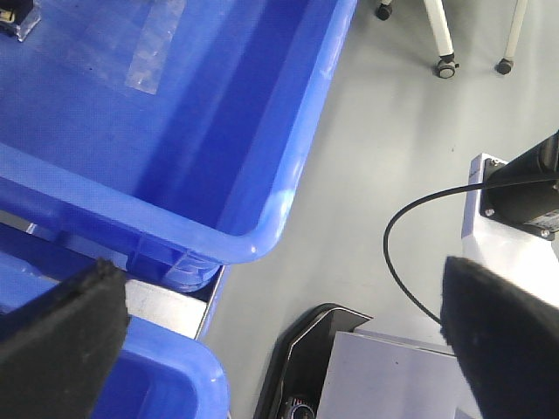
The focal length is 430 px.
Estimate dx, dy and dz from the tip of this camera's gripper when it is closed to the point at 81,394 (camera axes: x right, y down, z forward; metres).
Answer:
(-0.042, 0.011, -0.023)

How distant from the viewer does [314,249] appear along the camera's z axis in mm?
1176

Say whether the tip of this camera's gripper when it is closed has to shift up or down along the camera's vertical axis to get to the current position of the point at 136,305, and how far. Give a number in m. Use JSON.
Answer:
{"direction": "down", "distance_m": 0.055}

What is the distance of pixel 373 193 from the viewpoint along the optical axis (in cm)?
129.3

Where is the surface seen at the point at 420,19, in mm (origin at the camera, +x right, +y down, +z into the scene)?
(519, -637, 1604)

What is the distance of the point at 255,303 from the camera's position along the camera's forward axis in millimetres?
1074

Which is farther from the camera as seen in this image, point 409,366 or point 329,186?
point 329,186

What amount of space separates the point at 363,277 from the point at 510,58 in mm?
1011

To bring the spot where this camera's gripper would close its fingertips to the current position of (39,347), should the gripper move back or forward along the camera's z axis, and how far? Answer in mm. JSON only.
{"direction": "back", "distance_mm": 38}

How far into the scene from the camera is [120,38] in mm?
430

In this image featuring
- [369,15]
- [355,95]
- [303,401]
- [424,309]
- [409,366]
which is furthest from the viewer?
[369,15]

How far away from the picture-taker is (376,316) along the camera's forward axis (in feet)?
3.773

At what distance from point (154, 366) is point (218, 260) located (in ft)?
0.188

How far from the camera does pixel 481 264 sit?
0.493 metres

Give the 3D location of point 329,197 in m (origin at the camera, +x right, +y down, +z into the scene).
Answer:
(0.144, 0.016, 1.247)

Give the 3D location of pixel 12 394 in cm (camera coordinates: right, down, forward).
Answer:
(-4.3, 3.3, 7.0)

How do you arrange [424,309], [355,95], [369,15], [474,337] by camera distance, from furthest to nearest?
1. [369,15]
2. [355,95]
3. [424,309]
4. [474,337]

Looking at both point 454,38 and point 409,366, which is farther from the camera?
point 454,38

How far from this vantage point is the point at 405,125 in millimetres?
1417

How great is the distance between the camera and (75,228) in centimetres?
27.7

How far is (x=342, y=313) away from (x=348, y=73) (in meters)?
0.799

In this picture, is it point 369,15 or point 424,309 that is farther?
point 369,15

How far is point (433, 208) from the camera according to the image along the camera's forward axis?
1326mm

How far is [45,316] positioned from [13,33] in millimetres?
396

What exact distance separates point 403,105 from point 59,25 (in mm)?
1214

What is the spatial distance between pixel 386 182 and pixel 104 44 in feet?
3.394

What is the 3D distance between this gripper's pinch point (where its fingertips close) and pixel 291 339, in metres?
0.992
